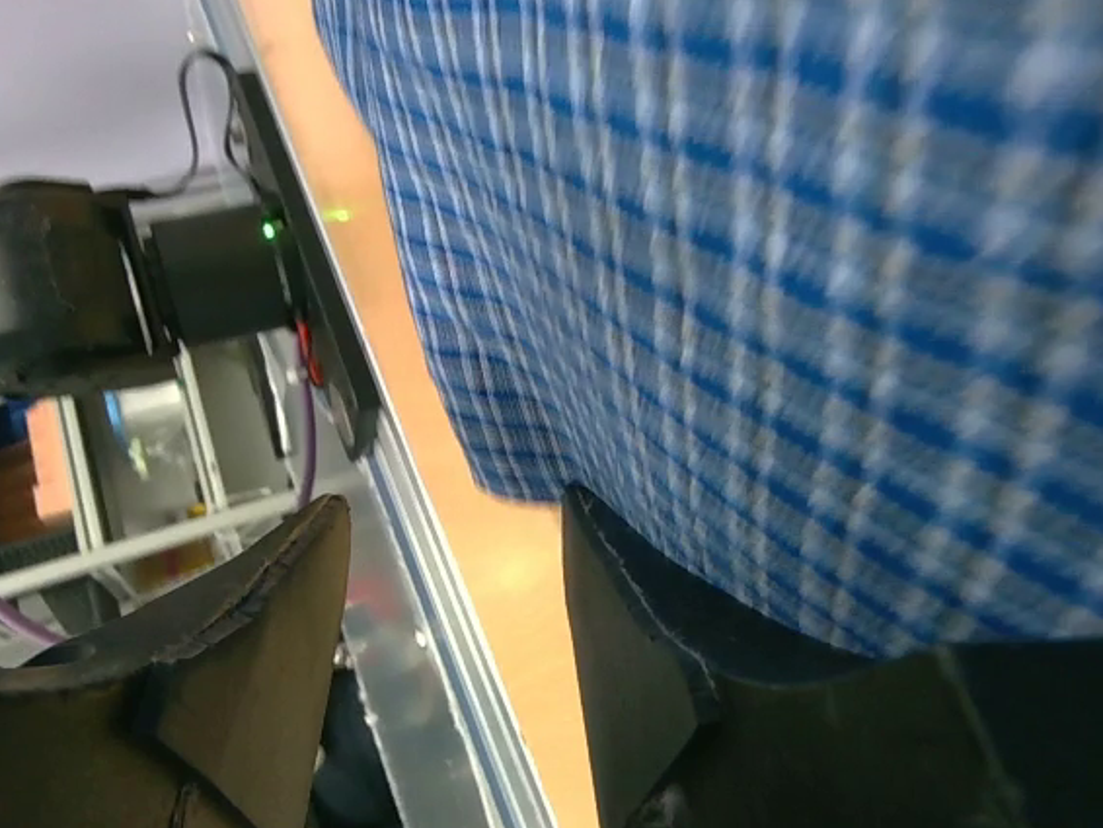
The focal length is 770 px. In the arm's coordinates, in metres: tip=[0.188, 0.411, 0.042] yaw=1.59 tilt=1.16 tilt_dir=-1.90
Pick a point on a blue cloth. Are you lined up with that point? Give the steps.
Blue cloth: pixel (745, 205)
Going straight down, the gripper lands at: (550, 477)
Gap right in the picture ~ 0.053 m
Gap up in the picture ~ 0.072 m
Picture right, in the arm's axes = (cos(yaw), sin(yaw)) = (cos(1.59), sin(1.59)) = (-0.019, 1.000)
Picture up, in the arm's axes = (-sin(yaw), cos(yaw)) = (-1.000, -0.019)
Move = gap right * picture right + gap up * picture up = 0.053 * (-0.019, 1.000) + 0.072 * (-1.000, -0.019) = (-0.073, 0.052) m
New position = tip + move = (0.188, 0.411) + (-0.073, 0.052) = (0.115, 0.463) m
Distance to move = sqrt((-0.073)**2 + 0.052**2) = 0.090 m
Lined up (within 0.02 m)? 0.090 >= 0.02, so no
